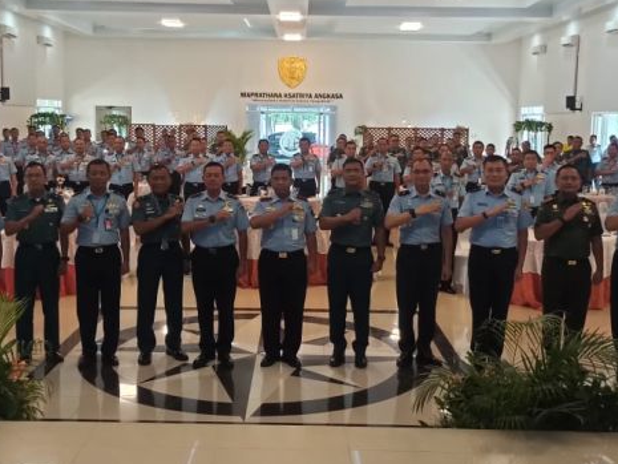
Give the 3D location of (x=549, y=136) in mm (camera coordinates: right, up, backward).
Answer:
(6381, 2545, -20222)

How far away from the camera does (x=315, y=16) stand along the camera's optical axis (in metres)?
18.5

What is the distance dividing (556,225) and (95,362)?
341cm

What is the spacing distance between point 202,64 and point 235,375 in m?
19.2

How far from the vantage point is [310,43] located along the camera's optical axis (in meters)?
23.5

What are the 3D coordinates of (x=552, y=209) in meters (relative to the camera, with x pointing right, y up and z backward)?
(1.62, 0.15, -5.09)

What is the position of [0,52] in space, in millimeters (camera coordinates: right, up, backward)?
(-7254, 4220, -17608)

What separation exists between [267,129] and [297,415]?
19788 millimetres

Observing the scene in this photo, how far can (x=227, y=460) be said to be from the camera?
339 cm

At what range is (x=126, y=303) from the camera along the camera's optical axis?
7662 millimetres

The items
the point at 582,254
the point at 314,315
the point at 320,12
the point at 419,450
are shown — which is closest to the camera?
the point at 419,450

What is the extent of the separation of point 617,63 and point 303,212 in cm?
1336

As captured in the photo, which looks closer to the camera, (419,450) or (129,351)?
(419,450)

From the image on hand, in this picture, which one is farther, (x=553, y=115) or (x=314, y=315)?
(x=553, y=115)

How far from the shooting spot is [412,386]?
527 centimetres

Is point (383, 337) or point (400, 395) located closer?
point (400, 395)

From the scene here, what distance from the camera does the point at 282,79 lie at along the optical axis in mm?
23650

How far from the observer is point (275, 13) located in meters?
16.8

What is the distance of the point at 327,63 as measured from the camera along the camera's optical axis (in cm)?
2365

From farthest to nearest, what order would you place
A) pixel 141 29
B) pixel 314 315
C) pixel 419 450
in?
pixel 141 29, pixel 314 315, pixel 419 450

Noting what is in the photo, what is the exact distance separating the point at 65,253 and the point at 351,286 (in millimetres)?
2242

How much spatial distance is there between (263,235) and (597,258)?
2.32 m

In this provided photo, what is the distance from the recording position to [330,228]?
17.4ft
